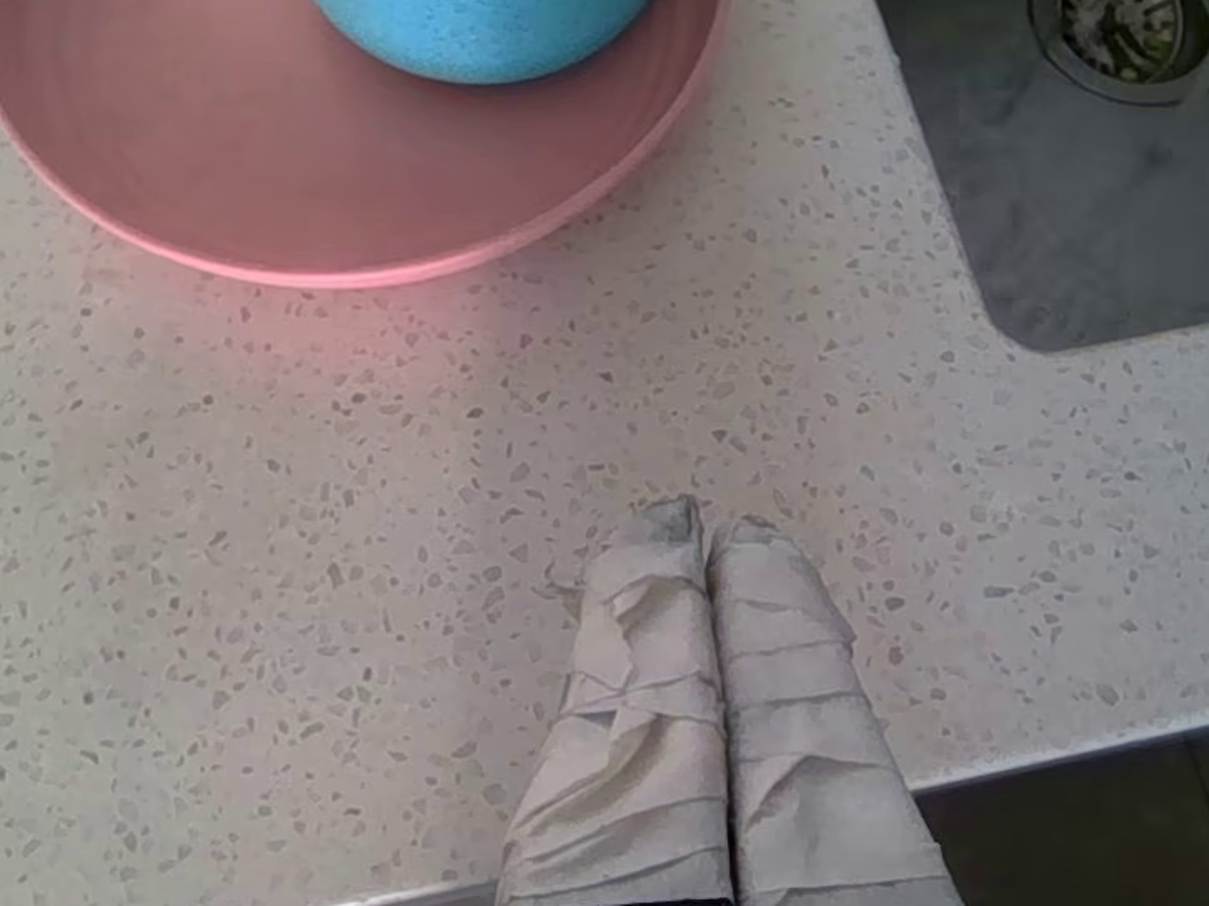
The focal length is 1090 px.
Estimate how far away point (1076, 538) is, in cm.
27.4
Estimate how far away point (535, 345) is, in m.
0.29
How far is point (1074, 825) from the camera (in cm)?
114.4
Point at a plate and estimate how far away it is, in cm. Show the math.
Position in the image: (270, 177)
Edge pixels: (9, 134), (666, 134)
Apparent size = 666 − 9 = 657 px
True size ≈ 16.5 cm
Distance = focal length × true size ÷ apparent size = 1090 × 16.5 ÷ 657 = 27.4 cm
